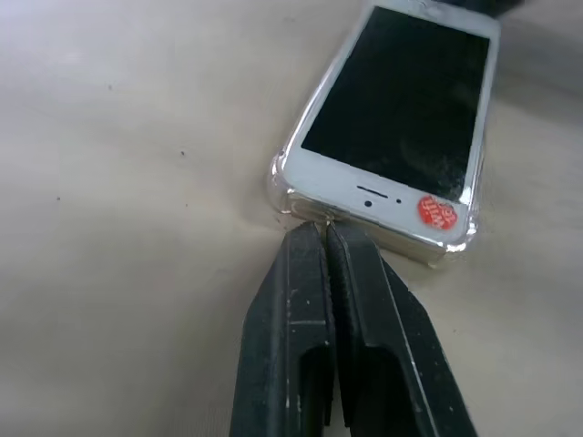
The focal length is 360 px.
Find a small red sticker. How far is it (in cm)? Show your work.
Position in the image: (438, 210)
Opposite edges: (417, 205), (454, 223)
Span in pixels = √((454 - 417)² + (223 - 205)²) = 41 px
Real span ≈ 1.1 cm
Distance = focal length × real span / span in pixels = 360 × 1.1 / 41 = 9.7 cm
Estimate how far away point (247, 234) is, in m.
0.10
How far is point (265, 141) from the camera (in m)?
0.12
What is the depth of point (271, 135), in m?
0.12
